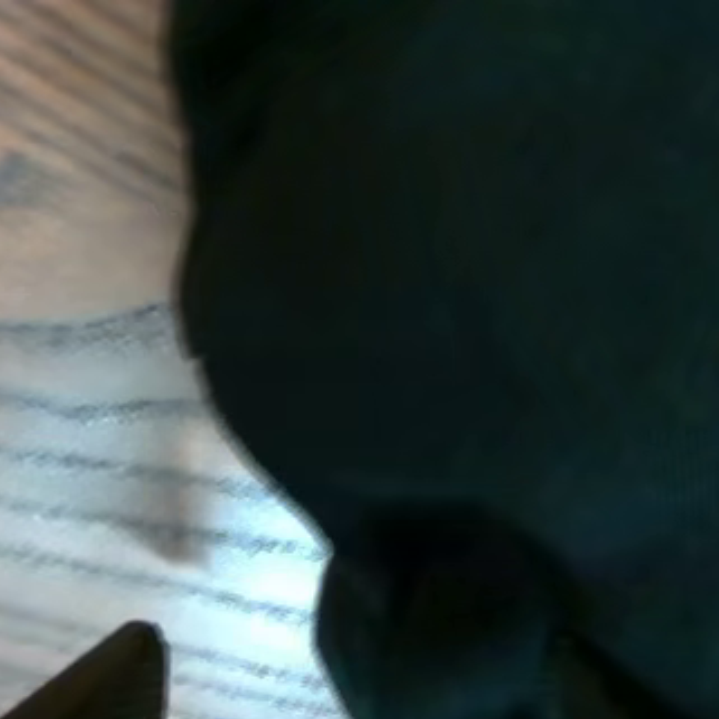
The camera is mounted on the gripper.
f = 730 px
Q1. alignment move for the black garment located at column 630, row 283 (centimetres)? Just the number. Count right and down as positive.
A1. (3.4, -4.6)

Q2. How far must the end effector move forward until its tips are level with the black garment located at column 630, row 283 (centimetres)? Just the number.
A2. 1.7

